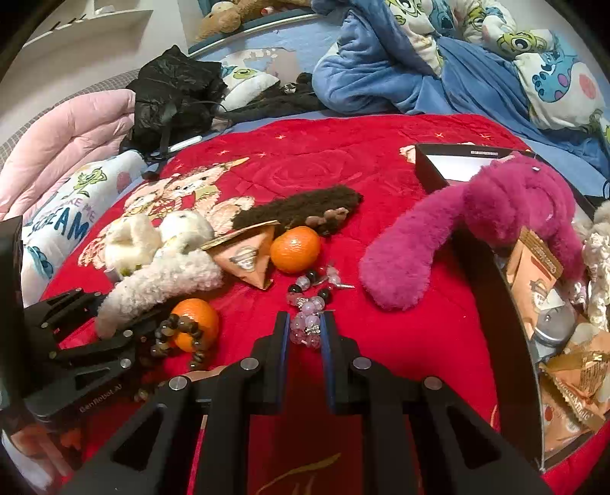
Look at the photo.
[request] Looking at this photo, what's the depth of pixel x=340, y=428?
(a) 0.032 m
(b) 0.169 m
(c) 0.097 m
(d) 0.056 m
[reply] c
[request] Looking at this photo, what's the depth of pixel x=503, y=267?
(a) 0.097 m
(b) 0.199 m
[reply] a
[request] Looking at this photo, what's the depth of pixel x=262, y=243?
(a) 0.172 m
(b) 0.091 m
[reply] a
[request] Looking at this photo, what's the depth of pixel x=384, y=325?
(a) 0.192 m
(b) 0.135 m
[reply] b
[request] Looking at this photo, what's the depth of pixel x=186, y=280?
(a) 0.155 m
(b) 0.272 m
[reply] a
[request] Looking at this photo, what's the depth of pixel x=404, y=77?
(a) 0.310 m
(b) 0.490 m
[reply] b
